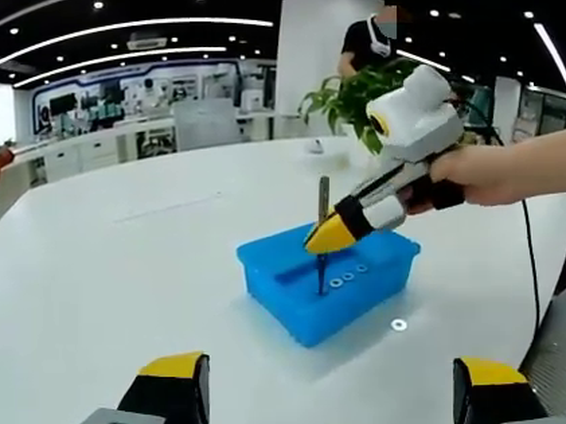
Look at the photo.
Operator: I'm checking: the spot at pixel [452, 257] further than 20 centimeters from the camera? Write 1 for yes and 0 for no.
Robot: 1
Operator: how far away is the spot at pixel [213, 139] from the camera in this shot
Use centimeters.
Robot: 172.0 centimeters
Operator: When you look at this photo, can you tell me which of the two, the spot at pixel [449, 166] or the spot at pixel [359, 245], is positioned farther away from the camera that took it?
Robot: The spot at pixel [359, 245]
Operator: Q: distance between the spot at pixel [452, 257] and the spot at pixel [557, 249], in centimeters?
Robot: 26.5 centimeters
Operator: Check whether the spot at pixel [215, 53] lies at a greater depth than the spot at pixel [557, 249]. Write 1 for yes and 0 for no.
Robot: 1
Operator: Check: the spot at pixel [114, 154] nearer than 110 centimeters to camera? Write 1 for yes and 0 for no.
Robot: 0
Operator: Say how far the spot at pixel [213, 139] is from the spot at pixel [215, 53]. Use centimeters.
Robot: 390.0 centimeters
